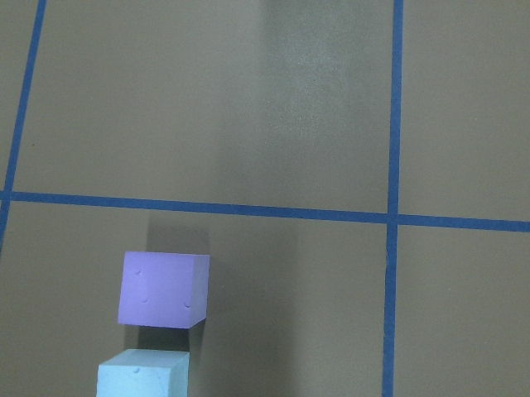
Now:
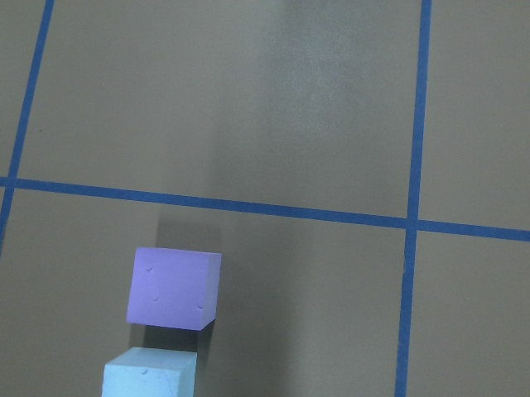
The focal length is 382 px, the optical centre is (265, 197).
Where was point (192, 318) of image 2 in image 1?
[180, 317]
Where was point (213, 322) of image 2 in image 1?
[203, 321]
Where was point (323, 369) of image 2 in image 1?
[312, 363]
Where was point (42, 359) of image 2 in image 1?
[42, 364]
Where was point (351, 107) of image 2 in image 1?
[330, 108]
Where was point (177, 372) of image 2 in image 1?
[168, 370]
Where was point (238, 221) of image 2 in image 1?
[225, 223]
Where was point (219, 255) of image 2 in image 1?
[207, 256]
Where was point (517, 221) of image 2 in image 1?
[496, 211]
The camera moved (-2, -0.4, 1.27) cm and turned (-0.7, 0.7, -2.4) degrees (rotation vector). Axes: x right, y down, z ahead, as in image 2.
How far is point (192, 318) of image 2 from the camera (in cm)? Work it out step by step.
In image 1: (180, 317)
Lens distortion: small
Without the rotation = (180, 317) rotated by (0.7, -0.7, 2.4) degrees = (171, 308)
Shift in x = 171 - 192 = -21 px
Pixels from centre = 171 - 265 = -94 px
Depth = (focal length * move right - pixels from centre * move ahead) / shift = (382 * (-2) - (-94) * 1.27) / (-21) = (-764 - (-119.38)) / (-21) = -644.62 / (-21) = 30.7 cm
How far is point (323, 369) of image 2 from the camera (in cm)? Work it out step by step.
In image 1: (312, 363)
Lens distortion: small
Without the rotation = (312, 363) rotated by (0.7, -0.7, 2.4) degrees = (300, 359)
Shift in x = 300 - 323 = -23 px
Pixels from centre = 300 - 265 = 35 px
Depth = (focal length * move right - pixels from centre * move ahead) / shift = (382 * (-2) - 35 * 1.27) / (-23) = (-764 - 44.45) / (-23) = -808.45 / (-23) = 35.1 cm
